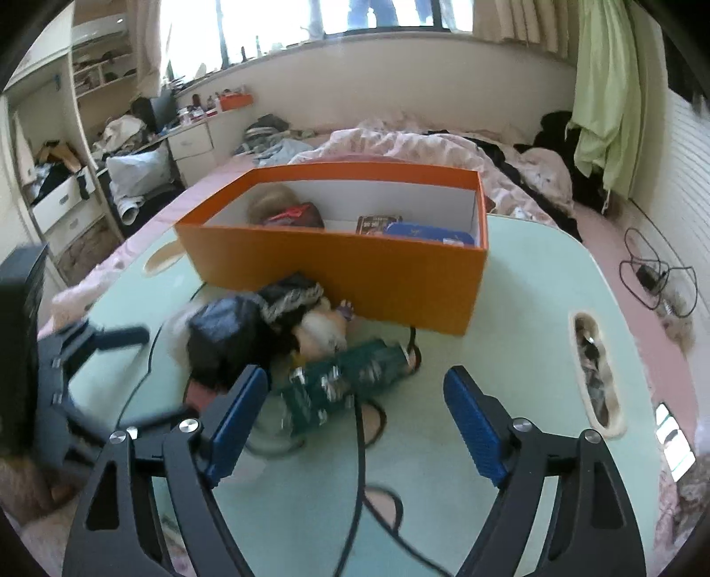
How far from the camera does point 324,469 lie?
11.1 centimetres

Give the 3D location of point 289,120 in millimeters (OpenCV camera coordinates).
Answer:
(-355, -1002, 1271)

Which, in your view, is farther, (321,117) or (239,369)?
(321,117)

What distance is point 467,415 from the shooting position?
83 mm

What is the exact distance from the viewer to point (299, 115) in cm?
123.8

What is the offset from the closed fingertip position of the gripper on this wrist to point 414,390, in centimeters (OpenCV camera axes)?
(3.2, 1.2, 0.9)

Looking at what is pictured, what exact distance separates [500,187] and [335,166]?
40.0 centimetres

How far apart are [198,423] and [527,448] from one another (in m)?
0.10

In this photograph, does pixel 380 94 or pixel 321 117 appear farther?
pixel 321 117

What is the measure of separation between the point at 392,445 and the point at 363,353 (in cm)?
4.8

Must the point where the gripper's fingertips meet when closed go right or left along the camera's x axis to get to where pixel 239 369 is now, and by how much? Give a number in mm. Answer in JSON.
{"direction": "left", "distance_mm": 56}

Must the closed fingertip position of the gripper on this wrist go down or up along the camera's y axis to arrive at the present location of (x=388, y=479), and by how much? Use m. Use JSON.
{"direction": "down", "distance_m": 0.046}

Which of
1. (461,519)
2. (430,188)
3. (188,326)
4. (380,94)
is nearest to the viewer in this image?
(461,519)

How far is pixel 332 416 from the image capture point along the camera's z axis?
132 mm

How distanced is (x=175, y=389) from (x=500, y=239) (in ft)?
0.97

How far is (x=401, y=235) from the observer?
0.17 metres

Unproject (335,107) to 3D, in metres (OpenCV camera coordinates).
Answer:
(-0.094, -0.990, 1.163)

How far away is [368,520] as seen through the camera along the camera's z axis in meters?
0.09

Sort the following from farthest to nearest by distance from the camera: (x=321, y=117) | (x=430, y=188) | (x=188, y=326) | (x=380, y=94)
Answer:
(x=321, y=117) → (x=380, y=94) → (x=430, y=188) → (x=188, y=326)

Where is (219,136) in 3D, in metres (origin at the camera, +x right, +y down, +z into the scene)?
(-0.701, -0.855, 1.128)

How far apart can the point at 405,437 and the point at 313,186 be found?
0.23 m

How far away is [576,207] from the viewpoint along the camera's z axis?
0.63m

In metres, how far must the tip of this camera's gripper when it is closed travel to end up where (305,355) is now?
0.03

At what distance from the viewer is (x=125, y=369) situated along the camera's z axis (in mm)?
159

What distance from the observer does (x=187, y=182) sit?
130.2 centimetres

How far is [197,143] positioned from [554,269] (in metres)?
1.57

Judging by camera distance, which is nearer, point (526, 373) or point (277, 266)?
point (526, 373)
